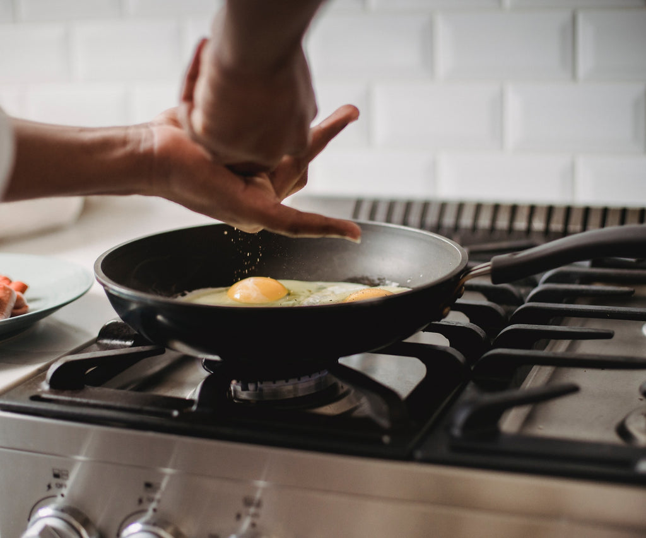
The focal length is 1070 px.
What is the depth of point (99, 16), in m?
1.349
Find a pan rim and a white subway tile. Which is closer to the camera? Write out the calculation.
Pan rim: at (274, 309), depth ≈ 69.3 cm
White subway tile: at (505, 45), depth ≈ 116.7 cm
Depths: 69.3 < 116.7
Closer: pan rim
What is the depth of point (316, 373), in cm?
78.7
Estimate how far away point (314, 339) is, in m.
0.710
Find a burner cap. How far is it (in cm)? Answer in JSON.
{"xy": [281, 386], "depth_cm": 77.4}
